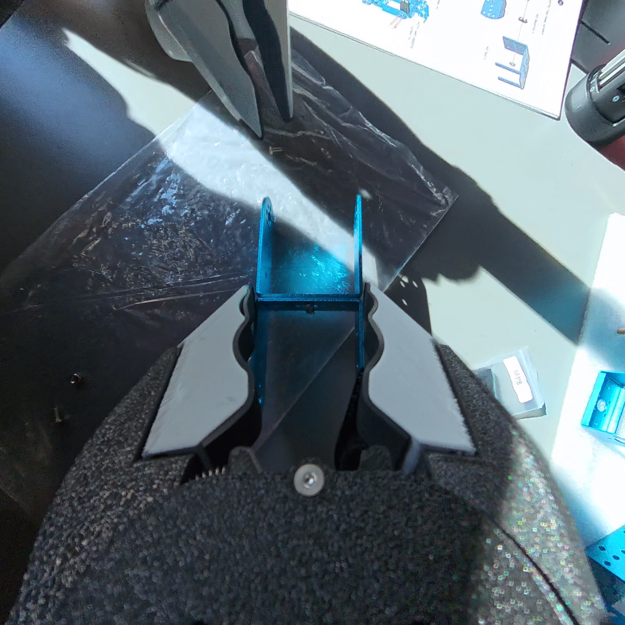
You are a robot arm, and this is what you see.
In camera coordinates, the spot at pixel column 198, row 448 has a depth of 6.1 centimeters.
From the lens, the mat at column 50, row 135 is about 16.1 centimeters away.
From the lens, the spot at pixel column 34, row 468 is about 14.0 centimeters away.
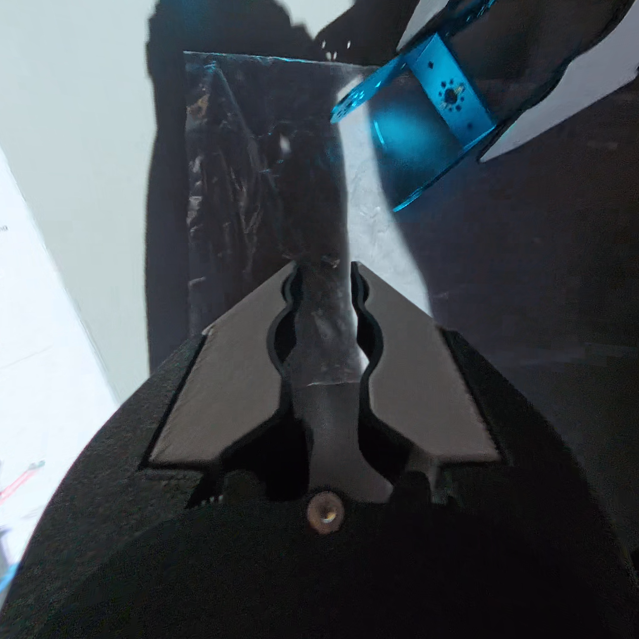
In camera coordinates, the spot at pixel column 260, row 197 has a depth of 16.3 centimeters.
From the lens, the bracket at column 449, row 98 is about 16.3 centimeters away.
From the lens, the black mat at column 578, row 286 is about 18.6 centimeters away.
